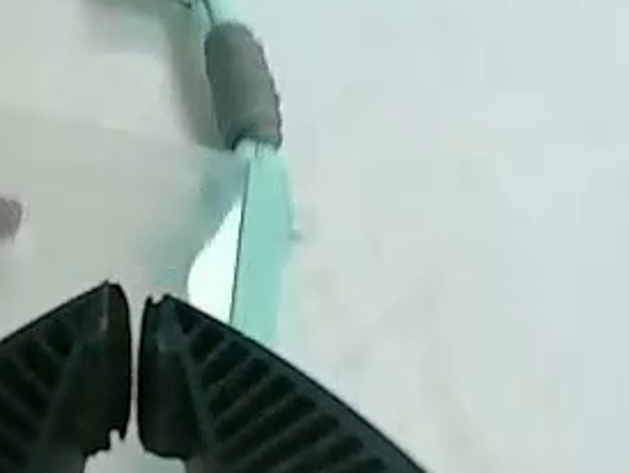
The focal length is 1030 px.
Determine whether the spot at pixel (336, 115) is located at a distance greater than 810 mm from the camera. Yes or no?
no
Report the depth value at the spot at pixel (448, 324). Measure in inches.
Roughly 11.2 in.
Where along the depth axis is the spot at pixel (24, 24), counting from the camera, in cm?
30.8 cm.
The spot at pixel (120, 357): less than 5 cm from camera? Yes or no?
no
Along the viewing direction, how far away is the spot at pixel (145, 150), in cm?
It's about 29.2 cm away.
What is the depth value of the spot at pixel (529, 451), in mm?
The spot at pixel (529, 451) sits about 269 mm away.
